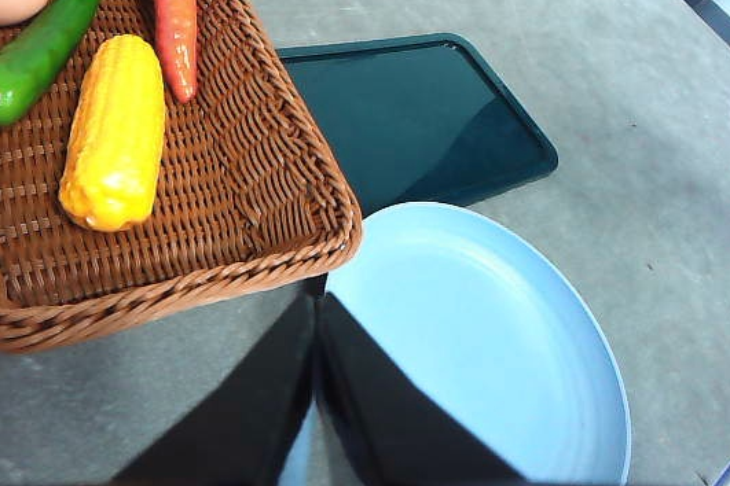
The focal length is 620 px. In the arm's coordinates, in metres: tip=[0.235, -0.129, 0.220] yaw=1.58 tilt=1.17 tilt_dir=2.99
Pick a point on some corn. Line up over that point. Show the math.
Corn: pixel (114, 132)
Going straight down, the gripper lands: below the image
Gap right in the image ~ -0.060 m
Gap up in the image ~ 0.161 m
Image right, in the arm's axes = (cos(yaw), sin(yaw)) = (cos(1.58), sin(1.58)) = (-0.009, 1.000)
Image up, in the arm's axes = (-sin(yaw), cos(yaw)) = (-1.000, -0.009)
Move = gap right * image right + gap up * image up = -0.060 * (-0.009, 1.000) + 0.161 * (-1.000, -0.009) = (-0.160, -0.061) m
Goal = tip + move = (0.235, -0.129) + (-0.160, -0.061) = (0.075, -0.190) m
Distance to move = sqrt((-0.160)**2 + (-0.061)**2) = 0.171 m
Already lined up (within 0.02 m)? 0.171 >= 0.02, so no
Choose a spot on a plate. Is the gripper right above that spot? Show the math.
Plate: pixel (484, 352)
Going straight down, the gripper lands: below the image
Gap right in the image ~ 0.182 m
Gap up in the image ~ 0.124 m
Image right, in the arm's axes = (cos(yaw), sin(yaw)) = (cos(1.58), sin(1.58)) = (-0.009, 1.000)
Image up, in the arm's axes = (-sin(yaw), cos(yaw)) = (-1.000, -0.009)
Move = gap right * image right + gap up * image up = 0.182 * (-0.009, 1.000) + 0.124 * (-1.000, -0.009) = (-0.126, 0.181) m
Goal = tip + move = (0.235, -0.129) + (-0.126, 0.181) = (0.109, 0.052) m
Distance to move = sqrt((-0.126)**2 + 0.181**2) = 0.221 m
Lined up (within 0.02 m)? 0.221 >= 0.02, so no
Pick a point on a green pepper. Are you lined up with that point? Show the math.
Green pepper: pixel (37, 44)
Going straight down, the gripper lands: below the image
Gap right in the image ~ -0.113 m
Gap up in the image ~ 0.224 m
Image right, in the arm's axes = (cos(yaw), sin(yaw)) = (cos(1.58), sin(1.58)) = (-0.009, 1.000)
Image up, in the arm's axes = (-sin(yaw), cos(yaw)) = (-1.000, -0.009)
Move = gap right * image right + gap up * image up = -0.113 * (-0.009, 1.000) + 0.224 * (-1.000, -0.009) = (-0.223, -0.115) m
Goal = tip + move = (0.235, -0.129) + (-0.223, -0.115) = (0.012, -0.244) m
Distance to move = sqrt((-0.223)**2 + (-0.115)**2) = 0.251 m
Lined up (within 0.02 m)? 0.251 >= 0.02, so no
